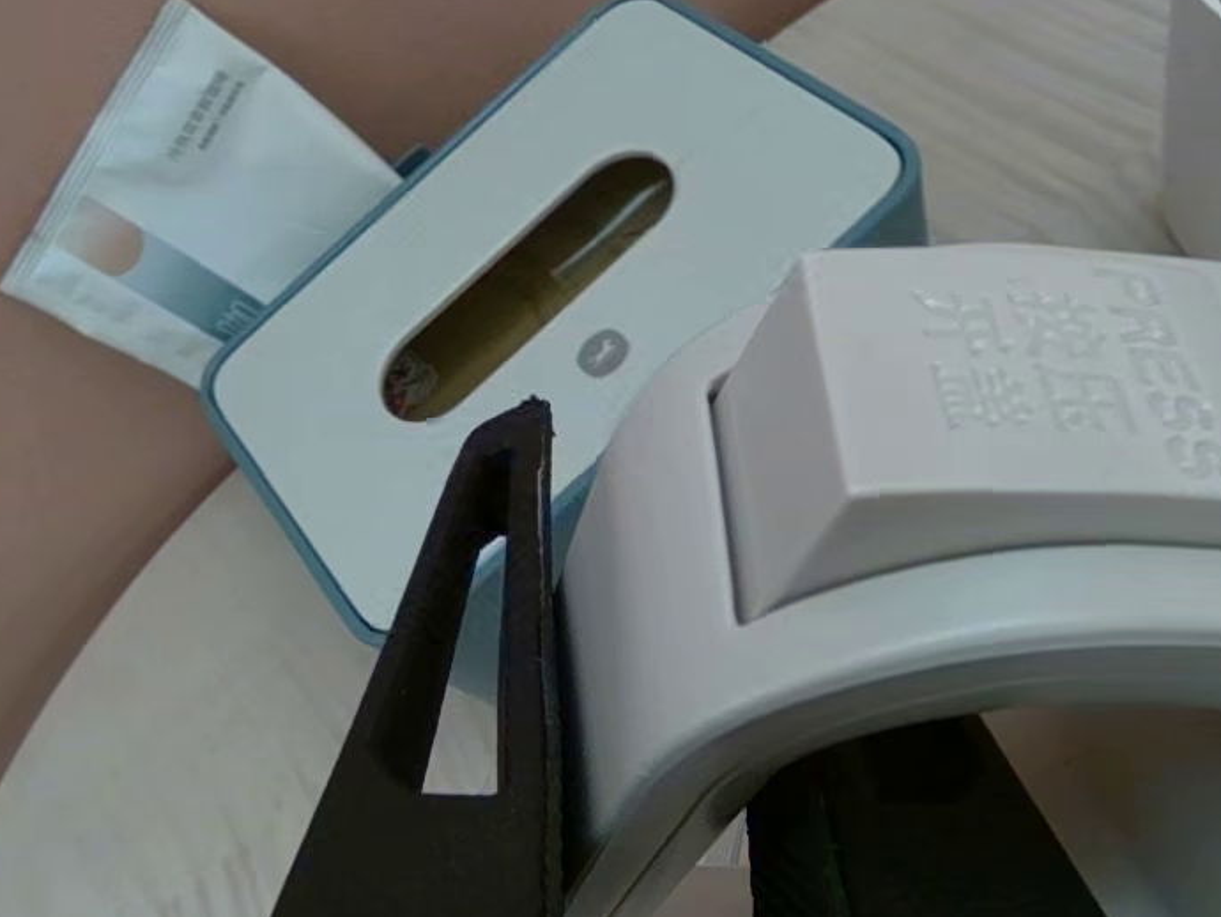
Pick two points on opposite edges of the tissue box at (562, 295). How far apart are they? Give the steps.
Actual span ≈ 17.5 cm
Endpoints: (288, 535), (812, 78)
Span in the image = √((812 - 288)² + (535 - 78)²) = 695 px
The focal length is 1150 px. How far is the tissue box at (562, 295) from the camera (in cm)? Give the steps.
Distance = focal length · actual span / span in the image = 1150 · 17.5 / 695 = 29.0 cm
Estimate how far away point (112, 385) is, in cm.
39.8
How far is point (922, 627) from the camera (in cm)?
7.3
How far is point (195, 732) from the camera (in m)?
0.397
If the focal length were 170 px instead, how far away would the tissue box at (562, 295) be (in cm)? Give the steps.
Distance = focal length · actual span / span in the image = 170 · 17.5 / 695 = 4.3 cm
